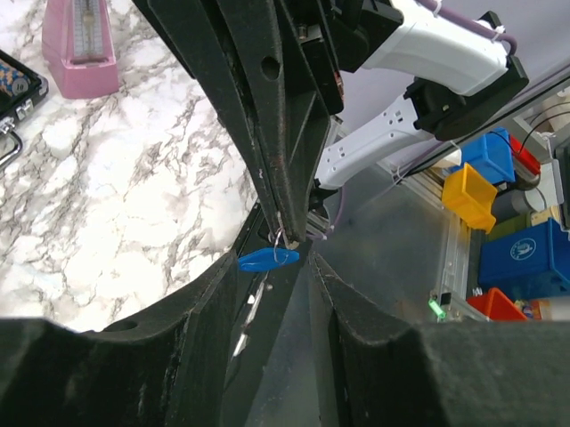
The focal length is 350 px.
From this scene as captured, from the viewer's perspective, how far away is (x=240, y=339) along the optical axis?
1.929 feet

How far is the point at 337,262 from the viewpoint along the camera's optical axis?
0.743m

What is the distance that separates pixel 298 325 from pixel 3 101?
592mm

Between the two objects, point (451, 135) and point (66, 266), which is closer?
point (451, 135)

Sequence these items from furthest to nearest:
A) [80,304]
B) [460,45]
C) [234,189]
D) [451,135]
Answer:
[234,189] > [80,304] > [451,135] > [460,45]

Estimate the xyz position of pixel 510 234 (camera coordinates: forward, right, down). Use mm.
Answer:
(2288, 1479, 110)

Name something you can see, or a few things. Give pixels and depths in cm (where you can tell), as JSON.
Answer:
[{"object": "blue key", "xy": [267, 259], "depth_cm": 18.3}, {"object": "ring", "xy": [280, 238]}]

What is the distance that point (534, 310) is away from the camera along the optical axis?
212.9 centimetres

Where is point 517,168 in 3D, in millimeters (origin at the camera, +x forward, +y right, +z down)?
(1346, 899, -192)

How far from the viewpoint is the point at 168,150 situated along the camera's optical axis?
2.108 ft

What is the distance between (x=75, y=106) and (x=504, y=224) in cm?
272.5

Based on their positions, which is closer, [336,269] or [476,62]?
[476,62]

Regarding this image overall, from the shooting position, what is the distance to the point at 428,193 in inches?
38.82

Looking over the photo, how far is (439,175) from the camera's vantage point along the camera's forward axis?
1.043 m

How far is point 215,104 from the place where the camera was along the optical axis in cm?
16.1

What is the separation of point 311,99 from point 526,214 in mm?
2769

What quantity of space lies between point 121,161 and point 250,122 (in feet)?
1.670

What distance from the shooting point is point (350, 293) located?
3.94 inches
